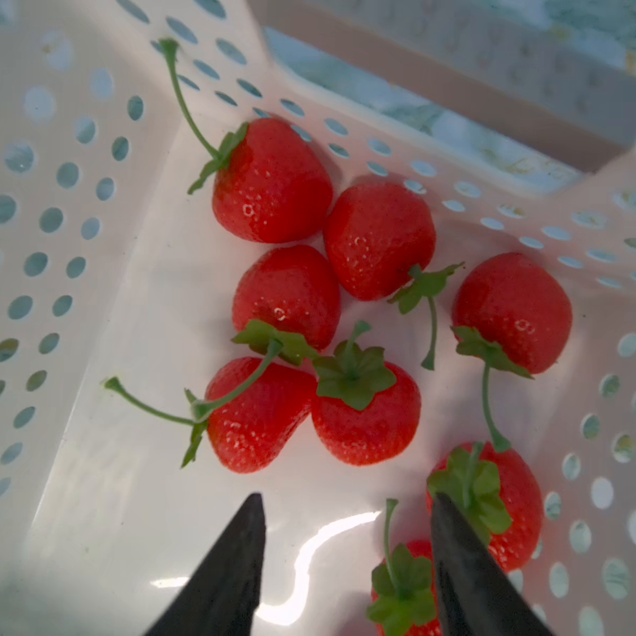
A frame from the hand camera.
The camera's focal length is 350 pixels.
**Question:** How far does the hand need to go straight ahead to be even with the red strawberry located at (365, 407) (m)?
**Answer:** 0.028

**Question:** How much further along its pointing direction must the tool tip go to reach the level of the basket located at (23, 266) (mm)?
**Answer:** 42

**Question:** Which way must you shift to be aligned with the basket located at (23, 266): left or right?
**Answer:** left

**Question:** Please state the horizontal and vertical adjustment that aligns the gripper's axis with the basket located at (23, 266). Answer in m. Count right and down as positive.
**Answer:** [-0.100, -0.050]

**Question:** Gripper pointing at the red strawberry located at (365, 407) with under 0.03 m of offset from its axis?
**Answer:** yep

